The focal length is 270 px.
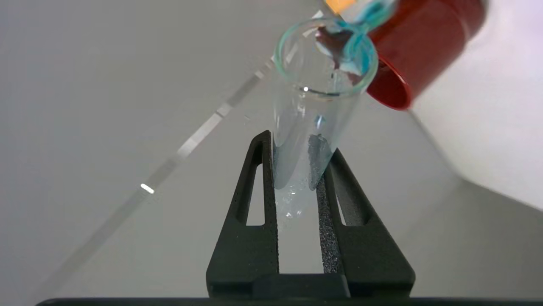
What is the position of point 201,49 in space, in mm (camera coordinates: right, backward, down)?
(-95, -385, -143)

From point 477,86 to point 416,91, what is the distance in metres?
0.12

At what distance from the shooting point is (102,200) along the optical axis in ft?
1.37

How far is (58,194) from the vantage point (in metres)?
0.41

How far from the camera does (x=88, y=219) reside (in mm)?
422

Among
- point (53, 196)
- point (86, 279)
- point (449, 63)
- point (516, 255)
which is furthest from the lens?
point (516, 255)

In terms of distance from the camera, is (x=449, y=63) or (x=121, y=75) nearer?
(x=449, y=63)

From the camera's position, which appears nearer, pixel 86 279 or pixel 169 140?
pixel 169 140

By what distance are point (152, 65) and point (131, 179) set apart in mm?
173

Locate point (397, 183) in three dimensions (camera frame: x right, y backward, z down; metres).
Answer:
(0.233, -0.494, 0.059)

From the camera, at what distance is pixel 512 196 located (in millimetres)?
405

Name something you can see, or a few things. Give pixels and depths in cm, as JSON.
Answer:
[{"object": "held tube", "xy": [420, 46], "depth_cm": 21.3}]

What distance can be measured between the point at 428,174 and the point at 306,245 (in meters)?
0.26

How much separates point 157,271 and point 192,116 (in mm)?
269

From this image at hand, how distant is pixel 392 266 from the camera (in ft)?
0.22

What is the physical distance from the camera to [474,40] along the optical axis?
9.71 inches

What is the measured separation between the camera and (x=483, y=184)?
1.455ft

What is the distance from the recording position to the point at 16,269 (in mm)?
423
